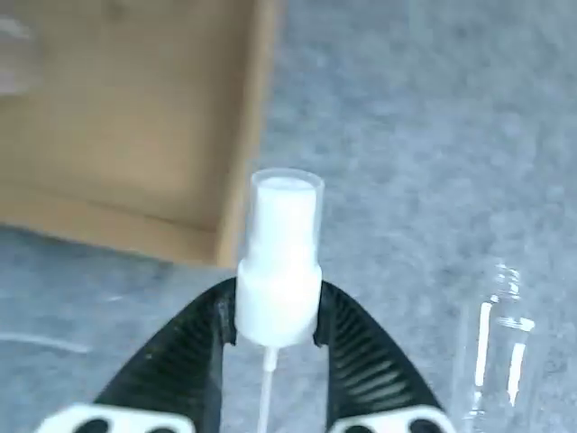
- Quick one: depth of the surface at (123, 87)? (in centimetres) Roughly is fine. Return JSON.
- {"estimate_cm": 19}
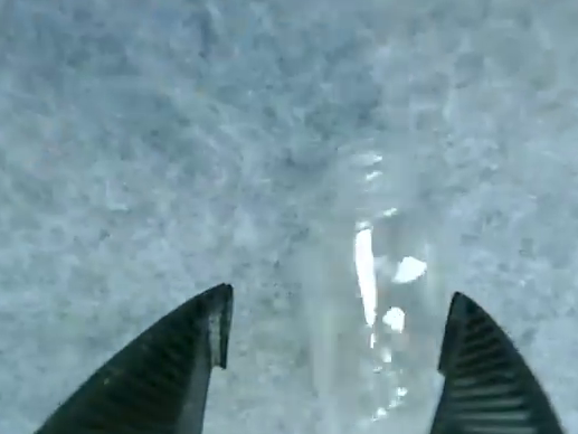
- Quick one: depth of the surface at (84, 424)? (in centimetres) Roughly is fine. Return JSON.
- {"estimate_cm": 8}
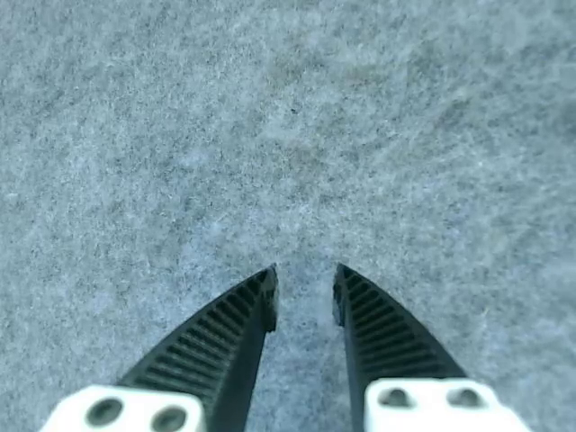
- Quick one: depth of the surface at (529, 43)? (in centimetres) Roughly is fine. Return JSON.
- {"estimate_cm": 10}
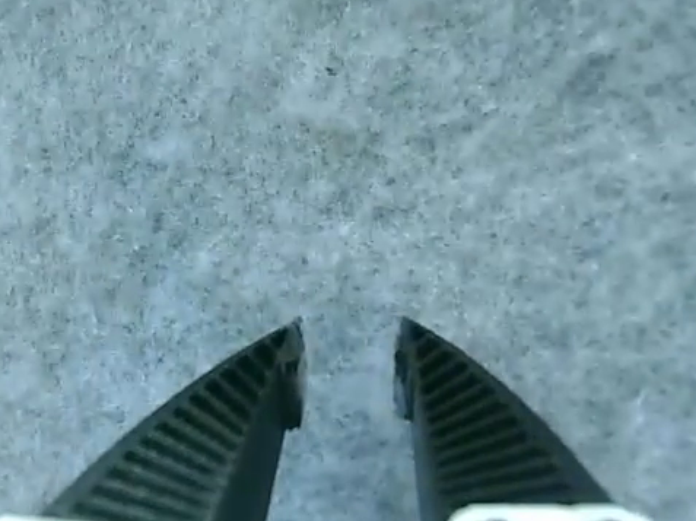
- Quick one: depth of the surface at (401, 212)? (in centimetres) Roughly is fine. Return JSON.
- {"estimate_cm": 12}
